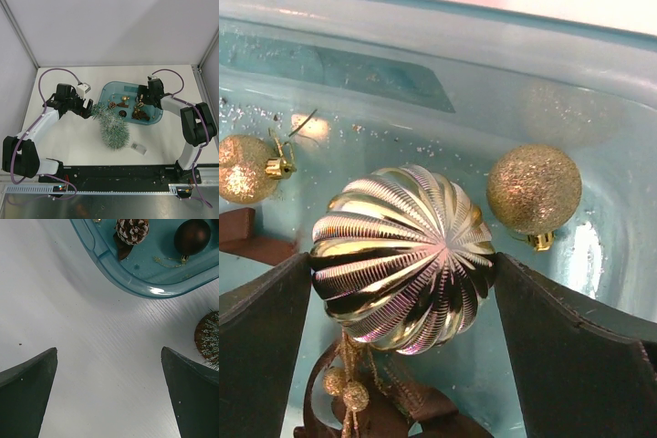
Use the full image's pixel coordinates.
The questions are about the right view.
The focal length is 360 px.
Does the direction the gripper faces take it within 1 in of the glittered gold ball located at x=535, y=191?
no
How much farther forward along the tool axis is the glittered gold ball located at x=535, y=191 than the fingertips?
about 0.5 in
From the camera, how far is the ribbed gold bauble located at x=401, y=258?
about 4.7 in
